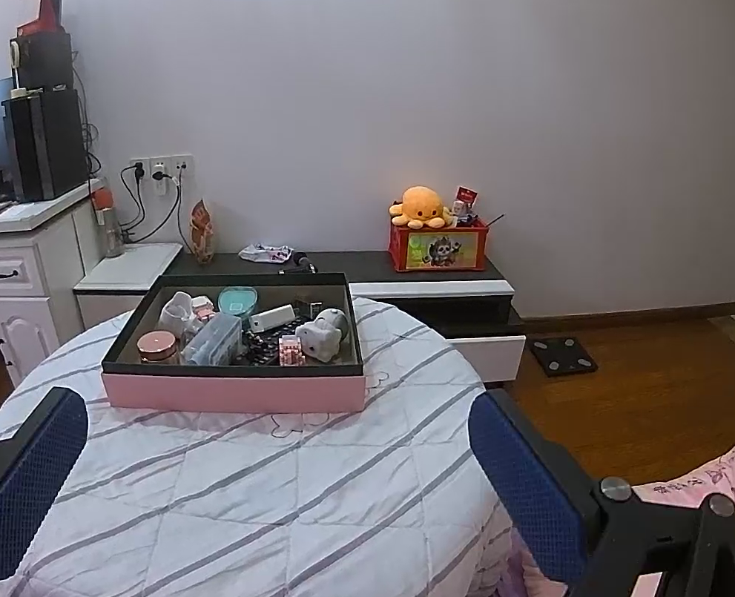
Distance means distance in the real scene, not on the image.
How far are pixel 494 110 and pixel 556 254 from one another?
674mm

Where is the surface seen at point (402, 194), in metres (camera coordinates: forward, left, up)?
(1.689, -0.137, 0.384)

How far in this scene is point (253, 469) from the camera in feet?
1.292

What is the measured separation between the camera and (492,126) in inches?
63.51

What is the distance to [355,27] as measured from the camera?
4.606 ft

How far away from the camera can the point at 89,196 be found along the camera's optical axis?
1.404 meters

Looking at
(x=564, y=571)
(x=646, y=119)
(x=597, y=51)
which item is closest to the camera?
(x=564, y=571)

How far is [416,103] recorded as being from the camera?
1.547 meters

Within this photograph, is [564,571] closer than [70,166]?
Yes

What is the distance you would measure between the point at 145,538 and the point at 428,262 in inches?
54.12

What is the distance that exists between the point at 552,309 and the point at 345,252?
39.39 inches

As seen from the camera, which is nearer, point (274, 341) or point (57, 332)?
point (274, 341)

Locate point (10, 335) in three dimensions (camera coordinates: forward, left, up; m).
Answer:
(1.185, 1.175, -0.150)

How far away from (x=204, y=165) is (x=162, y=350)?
4.176ft

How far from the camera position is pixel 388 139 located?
5.228 ft

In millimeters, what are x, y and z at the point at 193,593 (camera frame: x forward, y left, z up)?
(266, 113, -220)

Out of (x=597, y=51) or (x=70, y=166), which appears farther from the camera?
(x=597, y=51)

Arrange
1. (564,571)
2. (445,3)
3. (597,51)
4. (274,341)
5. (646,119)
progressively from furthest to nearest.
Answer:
(646,119), (597,51), (445,3), (274,341), (564,571)

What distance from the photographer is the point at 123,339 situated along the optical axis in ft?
1.593

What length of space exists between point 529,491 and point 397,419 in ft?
1.272

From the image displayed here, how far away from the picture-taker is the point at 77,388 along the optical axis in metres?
0.455

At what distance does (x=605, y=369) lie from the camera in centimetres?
174.8

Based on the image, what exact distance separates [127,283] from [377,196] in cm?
94.6
